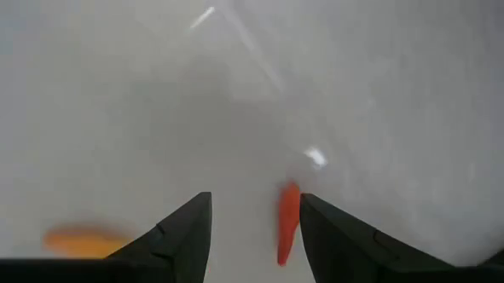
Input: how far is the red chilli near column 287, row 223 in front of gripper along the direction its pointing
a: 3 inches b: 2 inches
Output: a
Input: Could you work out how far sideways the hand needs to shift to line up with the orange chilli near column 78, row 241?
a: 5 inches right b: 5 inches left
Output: b
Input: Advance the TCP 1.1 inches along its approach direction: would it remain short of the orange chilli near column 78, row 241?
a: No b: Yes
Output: b
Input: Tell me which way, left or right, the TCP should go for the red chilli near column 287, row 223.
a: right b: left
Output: a
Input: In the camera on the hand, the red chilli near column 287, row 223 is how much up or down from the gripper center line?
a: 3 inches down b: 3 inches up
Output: a
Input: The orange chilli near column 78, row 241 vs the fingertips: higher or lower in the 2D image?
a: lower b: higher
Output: a
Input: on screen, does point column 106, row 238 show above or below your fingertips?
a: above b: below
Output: b
